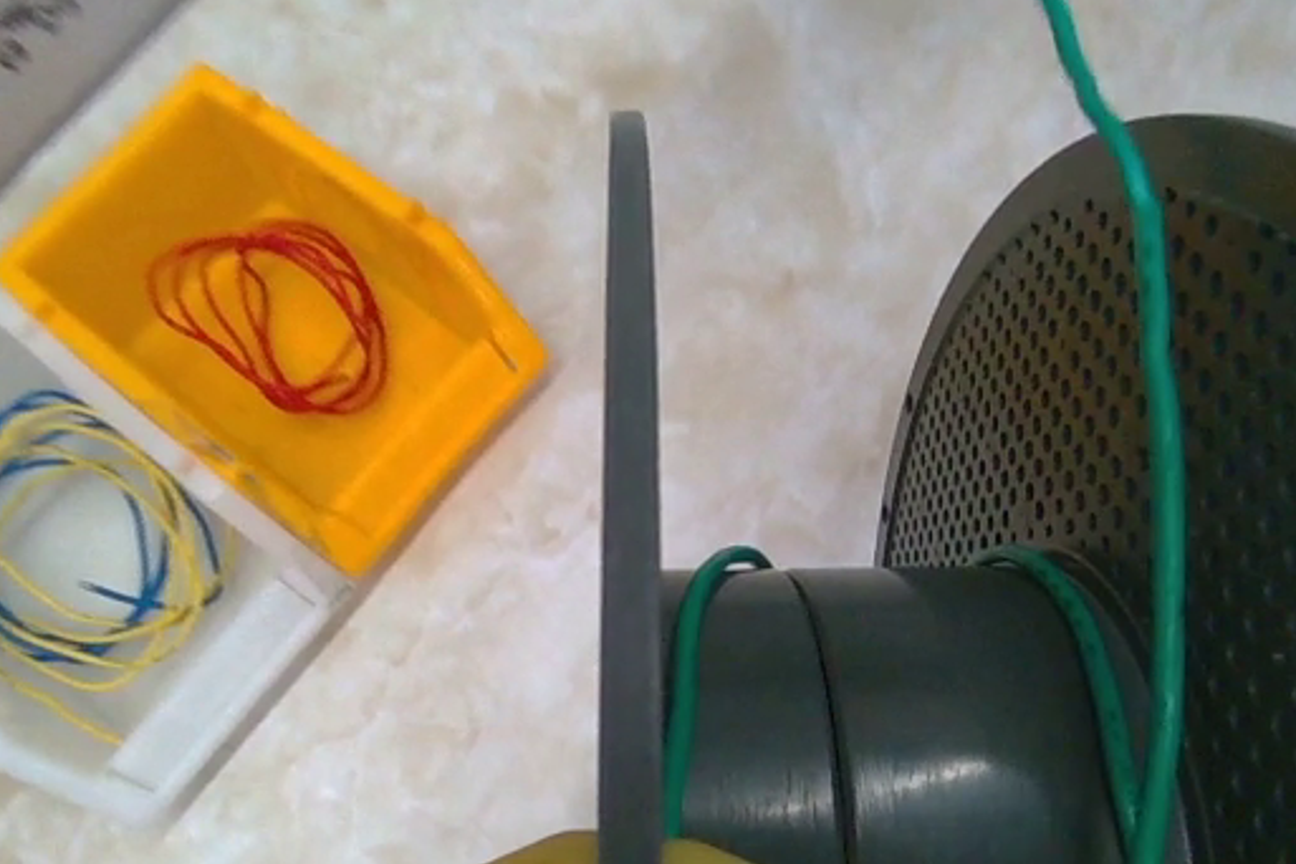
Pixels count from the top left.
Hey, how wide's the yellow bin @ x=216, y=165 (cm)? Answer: roughly 12.2 cm
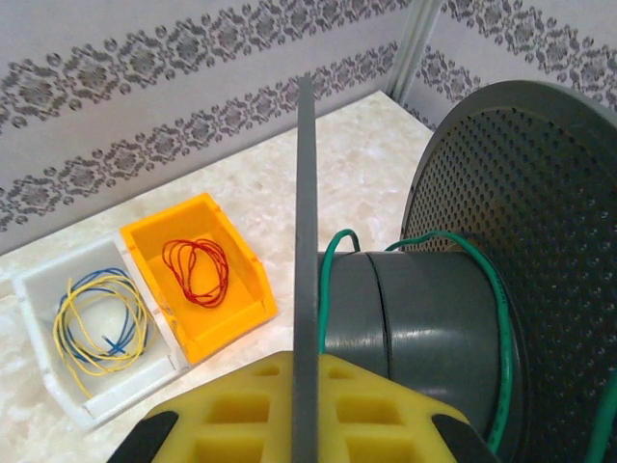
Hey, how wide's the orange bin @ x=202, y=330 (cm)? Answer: roughly 12.2 cm
